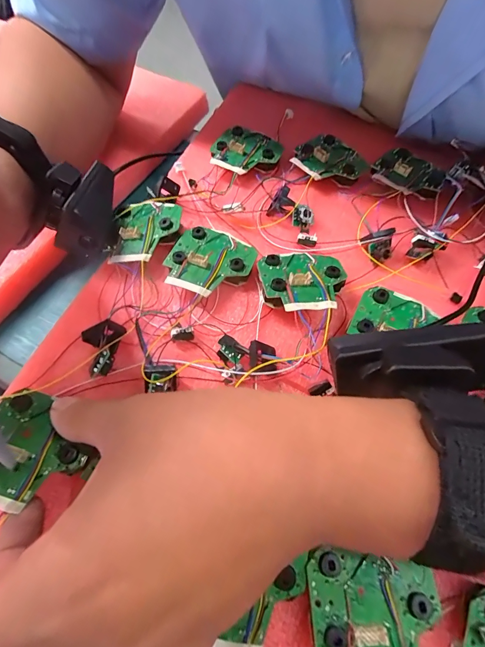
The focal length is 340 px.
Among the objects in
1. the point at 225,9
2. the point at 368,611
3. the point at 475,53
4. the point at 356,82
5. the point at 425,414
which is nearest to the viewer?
the point at 425,414

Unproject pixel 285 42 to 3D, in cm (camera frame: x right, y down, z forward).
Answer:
(3.2, -21.1, 25.3)

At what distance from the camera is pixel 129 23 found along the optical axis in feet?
0.90

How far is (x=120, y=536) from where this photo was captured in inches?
3.86

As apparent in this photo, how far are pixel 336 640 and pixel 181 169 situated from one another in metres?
0.30

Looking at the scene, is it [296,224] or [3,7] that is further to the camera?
[3,7]

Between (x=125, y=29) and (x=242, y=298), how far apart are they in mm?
252

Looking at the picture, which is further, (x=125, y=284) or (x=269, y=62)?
(x=269, y=62)

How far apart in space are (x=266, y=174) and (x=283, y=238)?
69 mm

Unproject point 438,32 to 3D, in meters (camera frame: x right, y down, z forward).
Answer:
(0.116, -0.174, 0.201)

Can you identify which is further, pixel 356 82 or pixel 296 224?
pixel 356 82

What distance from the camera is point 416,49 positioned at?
0.749 feet

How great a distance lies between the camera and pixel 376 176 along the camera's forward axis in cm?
25.9

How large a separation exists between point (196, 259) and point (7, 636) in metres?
0.18

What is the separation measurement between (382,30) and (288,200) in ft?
0.42

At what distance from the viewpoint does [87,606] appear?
9.2 centimetres

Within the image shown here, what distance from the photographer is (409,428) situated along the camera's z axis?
0.11 m

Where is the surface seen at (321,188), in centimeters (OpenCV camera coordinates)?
(6.4, -10.9, 27.2)

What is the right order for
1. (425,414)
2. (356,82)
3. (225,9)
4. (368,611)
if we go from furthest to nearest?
(356,82)
(225,9)
(368,611)
(425,414)

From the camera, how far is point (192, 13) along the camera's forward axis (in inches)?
10.23

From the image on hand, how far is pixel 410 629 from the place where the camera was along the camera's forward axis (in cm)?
13.8

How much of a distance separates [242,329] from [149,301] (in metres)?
0.06

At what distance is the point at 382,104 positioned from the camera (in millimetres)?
286
